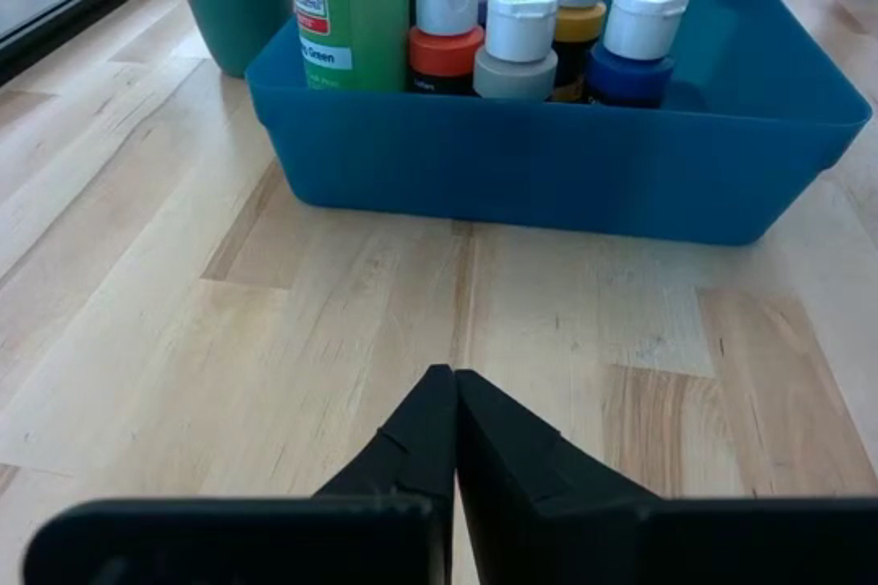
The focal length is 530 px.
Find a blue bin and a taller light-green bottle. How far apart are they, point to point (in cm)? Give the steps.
Blue bin: pixel (686, 171), depth ≈ 21.6 cm
Taller light-green bottle: pixel (352, 30), depth ≈ 20.9 cm
Gap in the image plane ≈ 14.8 cm
Depth gap = 21.6 - 20.9 = 0.7 cm
Distance = sqrt(gap in the image plane^2 + depth gap^2) = sqrt(14.8^2 + 0.7^2) = 14.8 cm
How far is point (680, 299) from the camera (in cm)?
22.7
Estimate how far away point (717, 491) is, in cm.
17.1
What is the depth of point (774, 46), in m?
0.27
